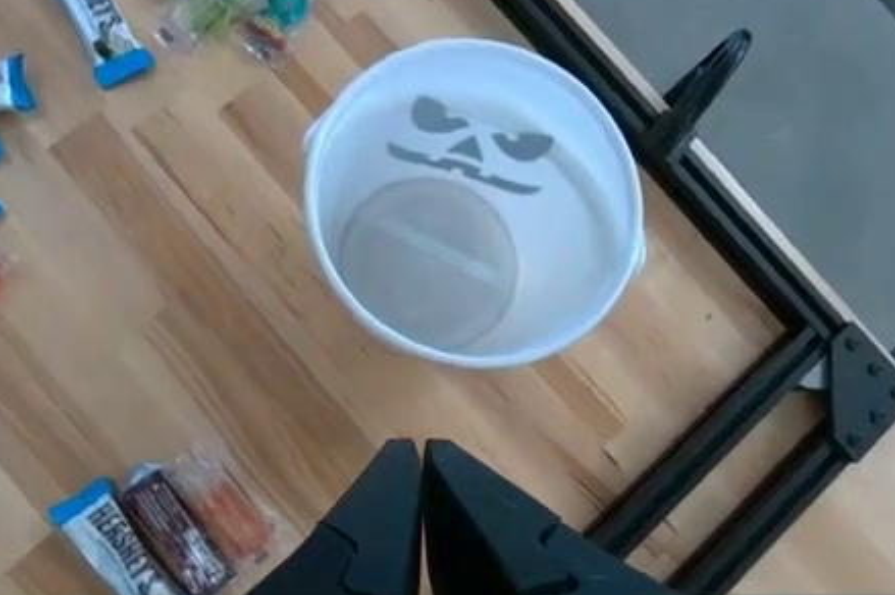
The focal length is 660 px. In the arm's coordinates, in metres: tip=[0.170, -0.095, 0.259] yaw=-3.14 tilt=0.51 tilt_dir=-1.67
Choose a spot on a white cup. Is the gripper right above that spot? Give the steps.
White cup: at (476, 206)
Going straight down, the gripper lands at: (357, 456)
Offset right in the picture ≈ 0.070 m
Offset up in the picture ≈ 0.151 m
Picture right, in the arm's axes = (cos(yaw), sin(yaw)) = (cos(-3.14), sin(-3.14)) = (-1.000, -0.002)
Picture up, in the arm's axes = (-sin(yaw), cos(yaw)) = (0.002, -1.000)
Move = offset right · picture right + offset up · picture up = 0.070 · (-1.000, -0.002) + 0.151 · (0.002, -1.000) = (-0.070, -0.151) m
Goal = tip + move = (0.170, -0.095) + (-0.070, -0.151) = (0.100, -0.246) m
Distance to move = √((-0.070)² + (-0.151)²) = 0.166 m
Lined up (within 0.02 m)? 0.166 ≥ 0.02, so no
